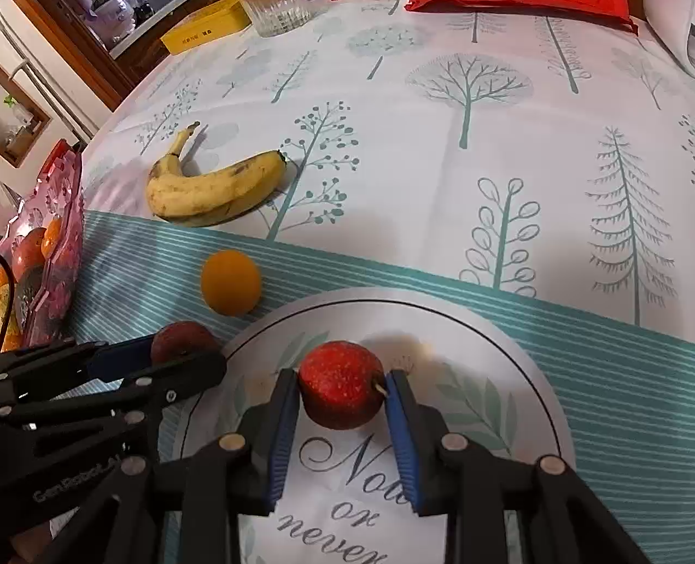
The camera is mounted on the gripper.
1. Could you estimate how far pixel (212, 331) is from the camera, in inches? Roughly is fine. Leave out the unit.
7
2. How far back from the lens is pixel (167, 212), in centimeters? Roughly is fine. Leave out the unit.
20
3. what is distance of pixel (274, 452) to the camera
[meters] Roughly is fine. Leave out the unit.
0.08
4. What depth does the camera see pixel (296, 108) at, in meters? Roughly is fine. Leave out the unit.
0.25
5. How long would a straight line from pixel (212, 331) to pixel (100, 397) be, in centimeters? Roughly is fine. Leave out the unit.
9
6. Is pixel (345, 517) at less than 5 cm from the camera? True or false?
false
